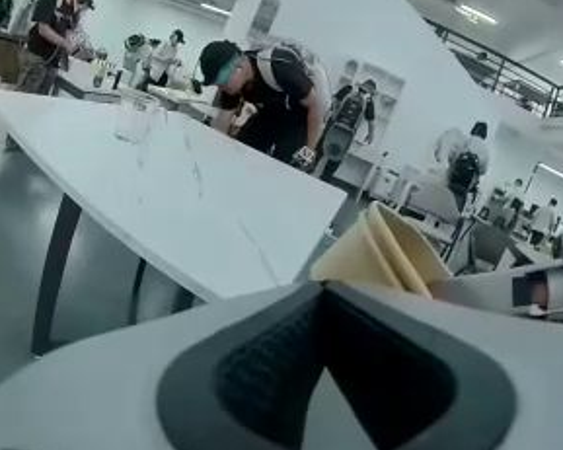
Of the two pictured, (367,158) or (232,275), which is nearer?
(232,275)

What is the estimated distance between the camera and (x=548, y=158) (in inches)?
176.30

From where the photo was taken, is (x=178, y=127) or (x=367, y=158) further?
(x=367, y=158)

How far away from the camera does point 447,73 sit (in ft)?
11.948

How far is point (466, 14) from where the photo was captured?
477.7 cm

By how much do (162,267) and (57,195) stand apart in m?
1.809

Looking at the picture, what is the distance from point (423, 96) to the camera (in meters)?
3.783

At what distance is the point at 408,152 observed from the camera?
13.279 ft

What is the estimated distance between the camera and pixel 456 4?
4.706m

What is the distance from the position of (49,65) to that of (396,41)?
432.2 cm

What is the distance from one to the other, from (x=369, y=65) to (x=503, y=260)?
3238mm

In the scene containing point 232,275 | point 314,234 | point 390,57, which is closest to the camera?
point 232,275

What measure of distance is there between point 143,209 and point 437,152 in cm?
449.5

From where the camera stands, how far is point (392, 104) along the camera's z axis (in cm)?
385.4

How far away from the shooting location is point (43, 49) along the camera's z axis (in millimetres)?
1668

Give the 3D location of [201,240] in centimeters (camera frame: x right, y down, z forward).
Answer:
(-10.2, 2.2, 38.2)

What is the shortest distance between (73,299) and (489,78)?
687.8cm

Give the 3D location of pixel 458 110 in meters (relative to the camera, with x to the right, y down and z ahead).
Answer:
(2.749, -1.668, 3.798)

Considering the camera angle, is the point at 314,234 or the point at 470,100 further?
the point at 470,100

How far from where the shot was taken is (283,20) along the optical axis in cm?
379.8

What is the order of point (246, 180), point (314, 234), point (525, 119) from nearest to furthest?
point (314, 234) < point (246, 180) < point (525, 119)

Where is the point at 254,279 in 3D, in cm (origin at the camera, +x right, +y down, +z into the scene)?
(-3.2, 6.4, 35.4)

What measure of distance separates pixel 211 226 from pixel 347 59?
4.278 metres
